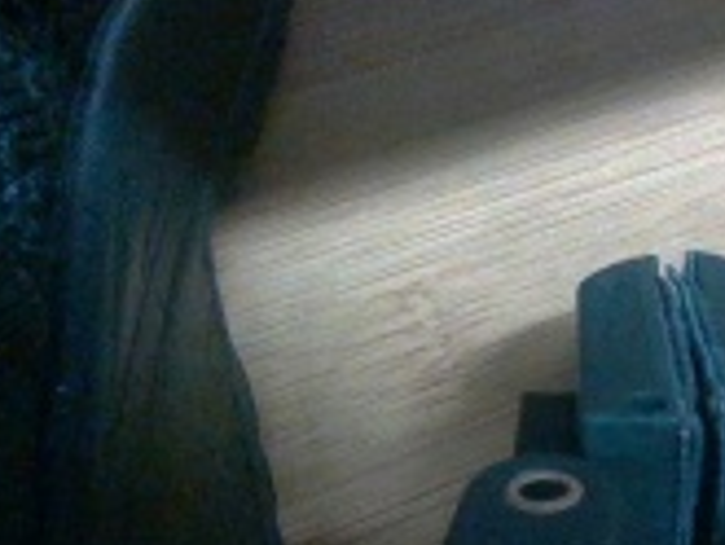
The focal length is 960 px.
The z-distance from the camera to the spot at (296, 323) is 13 cm.
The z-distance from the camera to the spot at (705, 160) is 13 cm.
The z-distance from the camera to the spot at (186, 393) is 9 cm.
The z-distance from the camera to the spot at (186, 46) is 12 cm.
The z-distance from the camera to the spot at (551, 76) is 14 cm.
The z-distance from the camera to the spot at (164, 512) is 8 cm.
